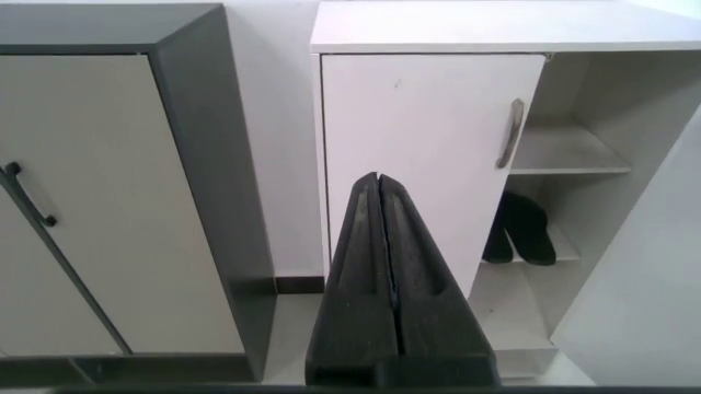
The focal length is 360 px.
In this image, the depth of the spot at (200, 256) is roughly 582 millimeters.
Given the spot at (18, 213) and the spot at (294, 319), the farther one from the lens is the spot at (294, 319).
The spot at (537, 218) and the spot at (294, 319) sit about 658 millimeters from each other.
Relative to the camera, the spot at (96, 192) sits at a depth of 505 millimeters.
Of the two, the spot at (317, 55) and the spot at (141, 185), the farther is the spot at (141, 185).
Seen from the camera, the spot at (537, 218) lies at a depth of 750 millimeters.
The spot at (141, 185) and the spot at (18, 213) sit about 206 millimeters from each other.
